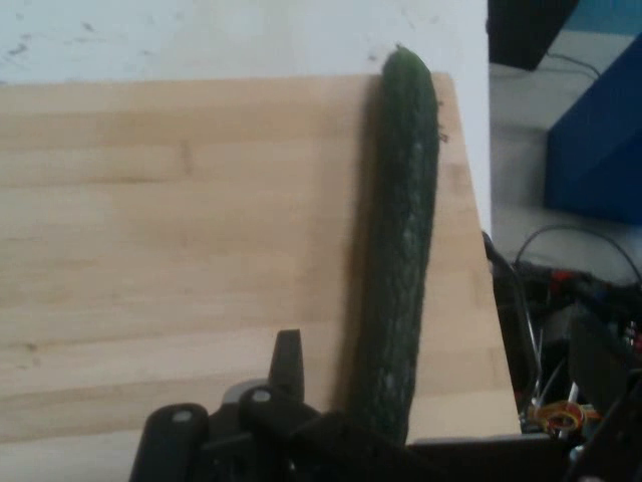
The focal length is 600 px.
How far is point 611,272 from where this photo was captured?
1041mm

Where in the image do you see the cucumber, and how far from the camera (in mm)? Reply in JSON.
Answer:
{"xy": [406, 231], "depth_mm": 338}

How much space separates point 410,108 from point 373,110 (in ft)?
0.132

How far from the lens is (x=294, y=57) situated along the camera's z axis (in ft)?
1.345

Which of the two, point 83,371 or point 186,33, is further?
point 186,33

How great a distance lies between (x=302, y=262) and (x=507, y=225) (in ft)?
2.525

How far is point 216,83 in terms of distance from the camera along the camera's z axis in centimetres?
39.1

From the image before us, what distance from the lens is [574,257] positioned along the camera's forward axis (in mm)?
1044

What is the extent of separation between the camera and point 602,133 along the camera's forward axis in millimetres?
945

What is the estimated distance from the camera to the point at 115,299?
0.342 m

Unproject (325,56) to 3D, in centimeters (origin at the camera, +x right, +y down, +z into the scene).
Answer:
(0.3, -12.5, 41.3)

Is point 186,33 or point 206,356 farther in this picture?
point 186,33

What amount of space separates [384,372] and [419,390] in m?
0.042

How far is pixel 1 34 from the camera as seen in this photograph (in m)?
0.390

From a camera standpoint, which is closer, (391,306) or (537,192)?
(391,306)

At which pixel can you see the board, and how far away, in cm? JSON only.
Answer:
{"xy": [180, 200], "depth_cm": 36.4}

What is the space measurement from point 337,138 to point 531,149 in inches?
31.99

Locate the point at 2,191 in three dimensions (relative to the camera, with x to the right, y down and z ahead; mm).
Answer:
(-184, -28, 353)

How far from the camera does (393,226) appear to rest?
13.43 inches
